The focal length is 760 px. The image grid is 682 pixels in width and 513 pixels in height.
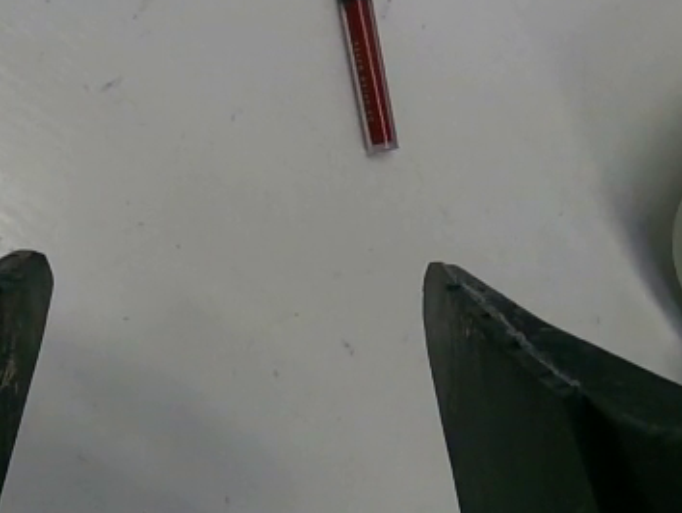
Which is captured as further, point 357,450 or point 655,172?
point 655,172

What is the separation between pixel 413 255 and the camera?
336mm

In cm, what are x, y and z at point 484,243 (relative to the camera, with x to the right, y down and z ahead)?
(6.5, -0.6, 35.5)

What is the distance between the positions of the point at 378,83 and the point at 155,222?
112mm

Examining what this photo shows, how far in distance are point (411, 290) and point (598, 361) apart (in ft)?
0.78

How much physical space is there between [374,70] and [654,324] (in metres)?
0.20

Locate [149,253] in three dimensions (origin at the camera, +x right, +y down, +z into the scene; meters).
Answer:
(-0.071, -0.001, 0.277)

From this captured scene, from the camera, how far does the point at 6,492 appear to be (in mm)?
251

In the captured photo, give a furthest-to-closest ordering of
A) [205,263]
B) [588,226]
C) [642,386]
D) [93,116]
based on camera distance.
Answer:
[588,226] → [205,263] → [93,116] → [642,386]

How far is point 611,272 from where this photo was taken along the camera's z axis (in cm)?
39.5

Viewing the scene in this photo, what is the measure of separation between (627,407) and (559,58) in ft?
1.09

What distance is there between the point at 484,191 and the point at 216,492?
177mm

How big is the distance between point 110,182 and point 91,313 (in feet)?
0.16

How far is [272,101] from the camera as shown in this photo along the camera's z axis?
11.95 inches

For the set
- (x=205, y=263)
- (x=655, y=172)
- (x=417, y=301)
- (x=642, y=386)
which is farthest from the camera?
(x=655, y=172)

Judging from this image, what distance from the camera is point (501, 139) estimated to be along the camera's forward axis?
36.2 centimetres

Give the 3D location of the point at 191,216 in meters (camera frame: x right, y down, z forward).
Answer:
(-0.057, -0.015, 0.286)

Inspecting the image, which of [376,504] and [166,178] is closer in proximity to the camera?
[166,178]

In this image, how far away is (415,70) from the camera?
0.34 m

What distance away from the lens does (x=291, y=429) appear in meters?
0.30

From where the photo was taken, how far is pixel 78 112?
265mm

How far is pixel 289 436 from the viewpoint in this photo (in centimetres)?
30.4
